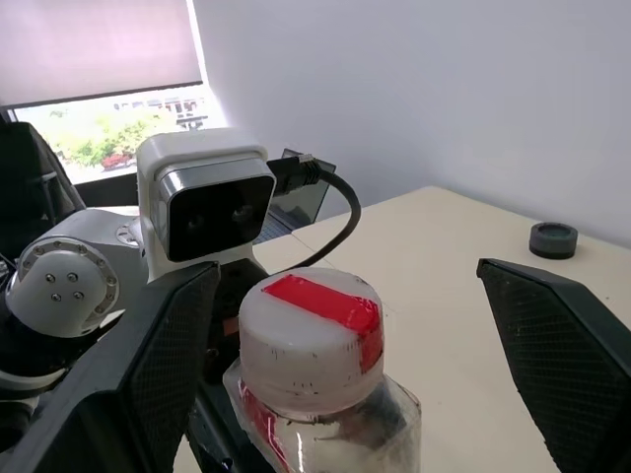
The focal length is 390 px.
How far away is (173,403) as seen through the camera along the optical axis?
2.76 inches

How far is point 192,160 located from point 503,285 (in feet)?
0.345

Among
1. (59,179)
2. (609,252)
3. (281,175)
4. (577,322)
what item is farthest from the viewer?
(59,179)

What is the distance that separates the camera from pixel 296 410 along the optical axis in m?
0.092

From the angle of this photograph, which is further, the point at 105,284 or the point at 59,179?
the point at 59,179

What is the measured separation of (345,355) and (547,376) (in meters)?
0.040

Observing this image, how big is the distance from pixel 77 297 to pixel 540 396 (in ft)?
0.755

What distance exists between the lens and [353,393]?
92 millimetres

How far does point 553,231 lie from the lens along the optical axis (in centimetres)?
59.4

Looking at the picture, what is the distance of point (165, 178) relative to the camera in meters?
0.130

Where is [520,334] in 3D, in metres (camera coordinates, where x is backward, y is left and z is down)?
(-0.084, -0.046, 0.021)

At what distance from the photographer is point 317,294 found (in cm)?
10.0

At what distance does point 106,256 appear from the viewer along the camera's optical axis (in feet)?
0.713

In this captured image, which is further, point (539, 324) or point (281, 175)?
point (281, 175)

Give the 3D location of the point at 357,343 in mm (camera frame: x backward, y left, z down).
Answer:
(-88, -11, 24)

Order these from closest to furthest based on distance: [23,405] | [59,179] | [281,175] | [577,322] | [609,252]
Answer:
[577,322], [281,175], [23,405], [609,252], [59,179]

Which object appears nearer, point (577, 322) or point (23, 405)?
point (577, 322)

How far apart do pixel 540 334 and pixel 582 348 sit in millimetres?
11

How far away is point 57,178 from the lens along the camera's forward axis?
1191 millimetres

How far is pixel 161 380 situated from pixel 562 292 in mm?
75

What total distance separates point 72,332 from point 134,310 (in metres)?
0.205

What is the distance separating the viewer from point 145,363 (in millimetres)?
61

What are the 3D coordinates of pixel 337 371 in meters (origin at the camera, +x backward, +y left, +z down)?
(-0.088, -0.006, 0.030)
